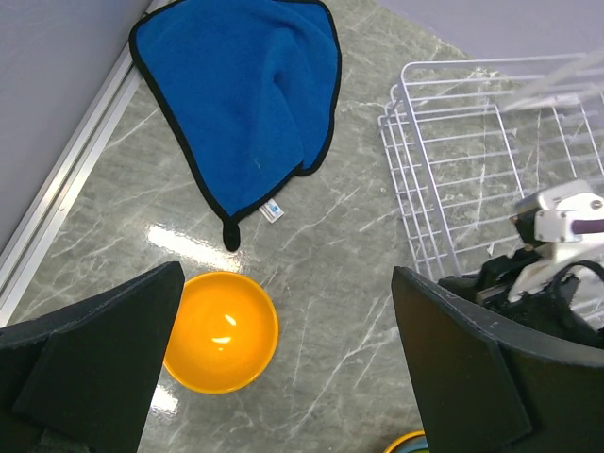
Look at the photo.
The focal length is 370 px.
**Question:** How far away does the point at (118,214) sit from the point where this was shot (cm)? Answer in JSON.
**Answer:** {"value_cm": 39.5}

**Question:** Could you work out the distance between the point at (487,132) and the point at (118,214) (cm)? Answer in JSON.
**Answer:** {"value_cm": 51.5}

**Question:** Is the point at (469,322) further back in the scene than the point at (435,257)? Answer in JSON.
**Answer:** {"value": false}

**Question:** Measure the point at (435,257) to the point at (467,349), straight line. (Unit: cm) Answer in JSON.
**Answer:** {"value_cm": 42.6}

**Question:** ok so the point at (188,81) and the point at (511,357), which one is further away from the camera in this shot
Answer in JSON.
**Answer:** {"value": "point at (188,81)"}

